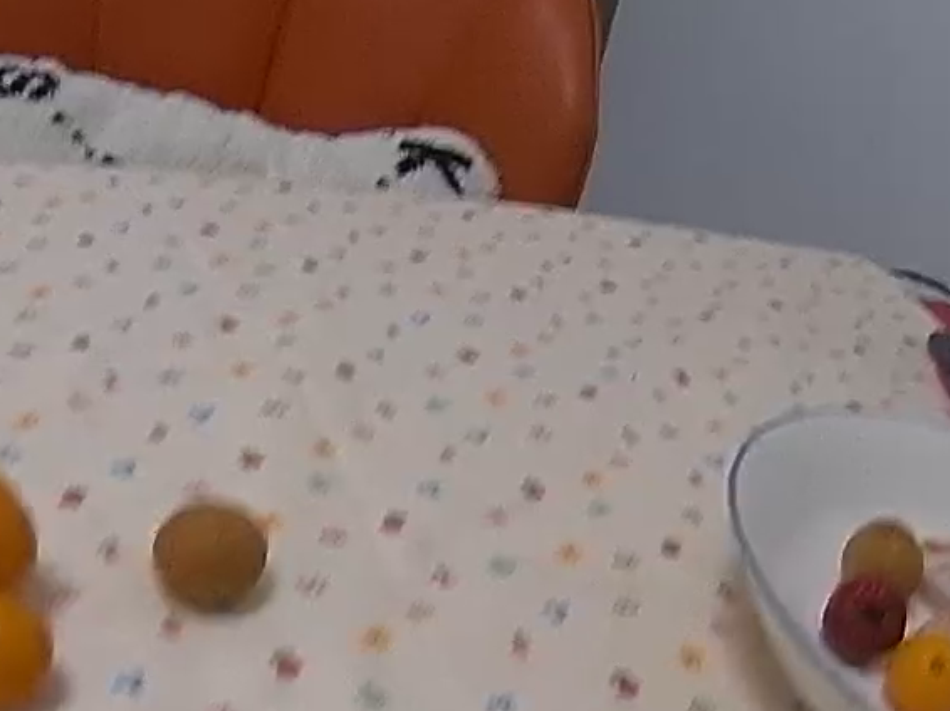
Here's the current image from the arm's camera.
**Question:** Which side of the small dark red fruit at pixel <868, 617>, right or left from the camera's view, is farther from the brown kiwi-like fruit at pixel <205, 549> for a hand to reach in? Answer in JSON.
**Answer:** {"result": "right"}

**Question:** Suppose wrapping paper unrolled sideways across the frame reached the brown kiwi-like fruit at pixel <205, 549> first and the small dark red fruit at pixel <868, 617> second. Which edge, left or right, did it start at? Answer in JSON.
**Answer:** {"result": "left"}

